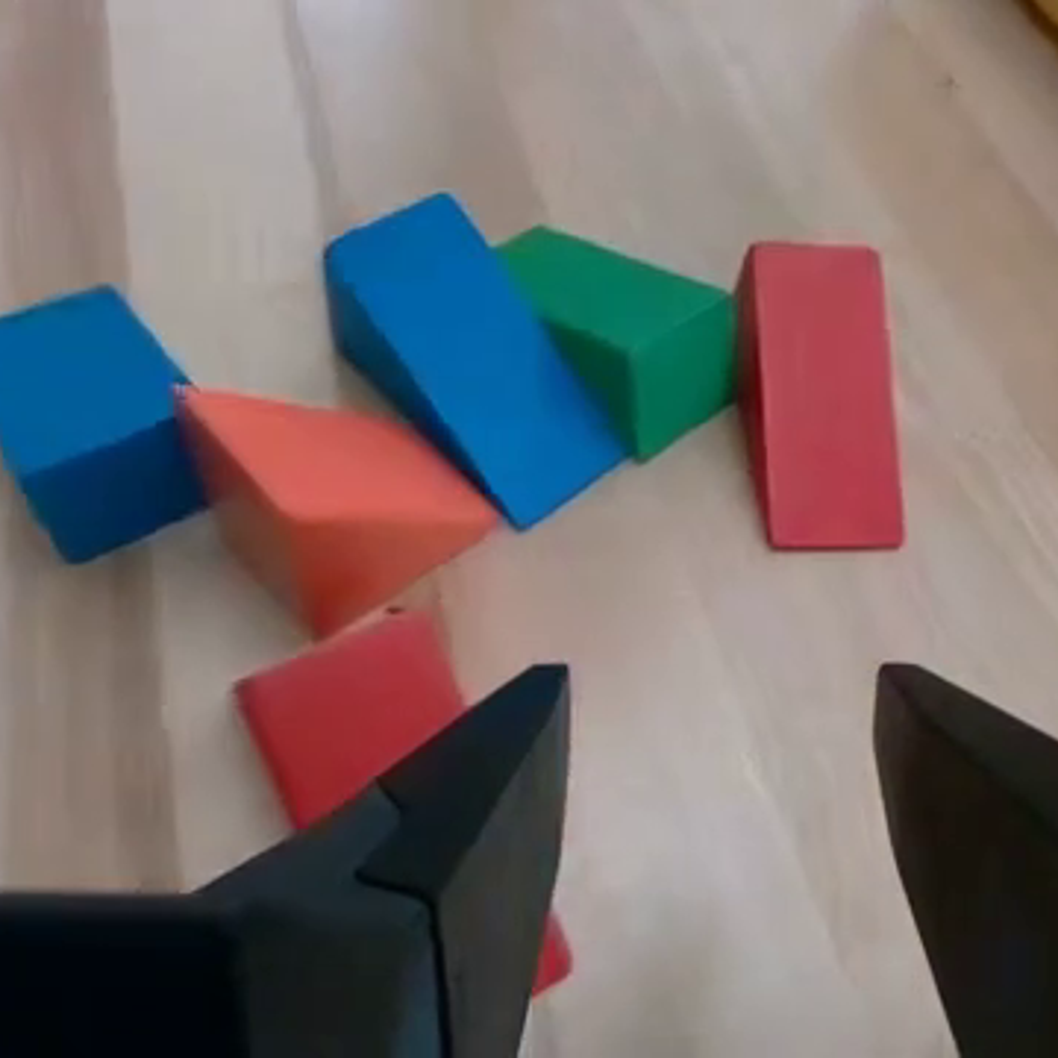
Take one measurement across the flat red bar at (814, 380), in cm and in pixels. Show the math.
True size ≈ 6.4 cm
Endpoints: (801, 244), (830, 548)
Apparent size = √((830 - 801)² + (548 - 244)²) = 305 px
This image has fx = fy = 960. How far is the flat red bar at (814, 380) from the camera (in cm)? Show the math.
Distance from the camera = focal length × true size / apparent size = 960 × 6.4 / 305 = 20.1 cm
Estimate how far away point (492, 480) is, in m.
0.179
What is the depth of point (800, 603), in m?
0.183
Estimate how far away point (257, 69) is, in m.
0.240
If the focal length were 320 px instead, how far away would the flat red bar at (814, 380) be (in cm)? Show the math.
Distance from the camera = focal length × true size / apparent size = 320 × 6.4 / 305 = 6.7 cm
